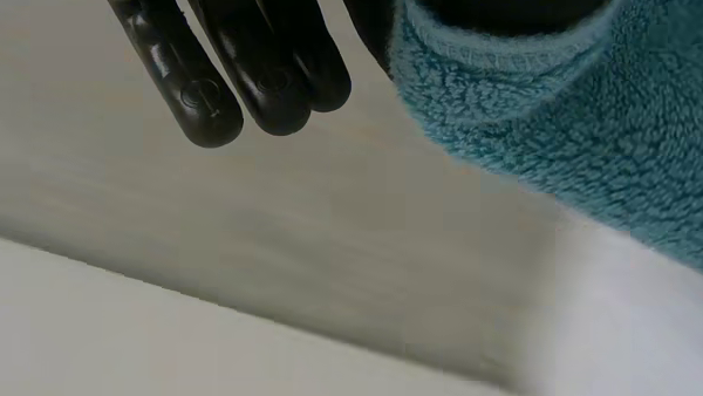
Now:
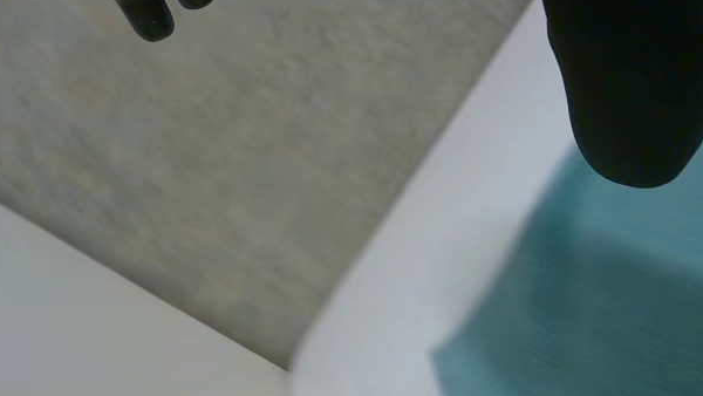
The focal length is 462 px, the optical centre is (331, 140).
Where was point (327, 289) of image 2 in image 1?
[520, 291]
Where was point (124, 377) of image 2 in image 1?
out of view
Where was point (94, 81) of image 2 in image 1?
[230, 150]
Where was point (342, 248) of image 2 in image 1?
[526, 246]
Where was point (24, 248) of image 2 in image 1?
[223, 333]
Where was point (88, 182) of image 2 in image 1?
[254, 249]
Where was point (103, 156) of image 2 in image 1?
[261, 220]
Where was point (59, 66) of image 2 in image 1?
[193, 145]
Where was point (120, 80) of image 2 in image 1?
[254, 141]
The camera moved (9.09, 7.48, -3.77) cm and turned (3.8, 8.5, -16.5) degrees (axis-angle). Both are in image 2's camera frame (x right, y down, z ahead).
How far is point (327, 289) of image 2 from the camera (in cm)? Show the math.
Match in image 1: (520, 291)
Lens distortion: small
Without the rotation = (520, 291) rotated by (-3.8, -8.5, 16.5) degrees = (396, 356)
Shift in x = 396 - 327 = 69 px
Pixels from centre = 396 - 331 = 65 px
Depth = (focal length * move right - pixels from centre * move ahead) / shift = (462 * 9.09 - 65 * (-3.77)) / 69 = (4199.58 - (-245.05)) / 69 = 4444.63 / 69 = 64.4 cm
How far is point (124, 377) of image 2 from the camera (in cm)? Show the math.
Match in image 1: out of view, so can't triangulate
Depth by eye ≈ 43.4 cm
